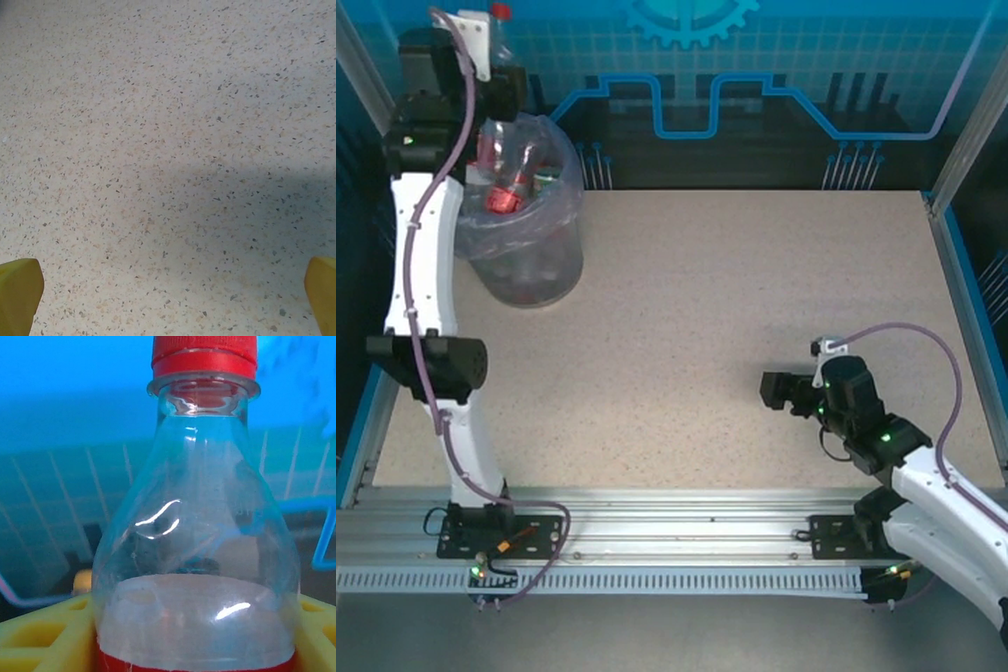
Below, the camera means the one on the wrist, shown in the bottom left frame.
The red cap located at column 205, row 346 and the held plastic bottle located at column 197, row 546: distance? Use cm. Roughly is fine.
5 centimeters.
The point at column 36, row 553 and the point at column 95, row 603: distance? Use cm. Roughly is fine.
36 centimeters.
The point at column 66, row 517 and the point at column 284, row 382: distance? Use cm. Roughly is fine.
28 centimeters.
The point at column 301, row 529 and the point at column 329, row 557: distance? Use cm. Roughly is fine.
9 centimeters.
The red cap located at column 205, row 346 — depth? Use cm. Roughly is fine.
7 centimeters.
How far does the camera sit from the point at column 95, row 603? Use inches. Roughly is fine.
3 inches.
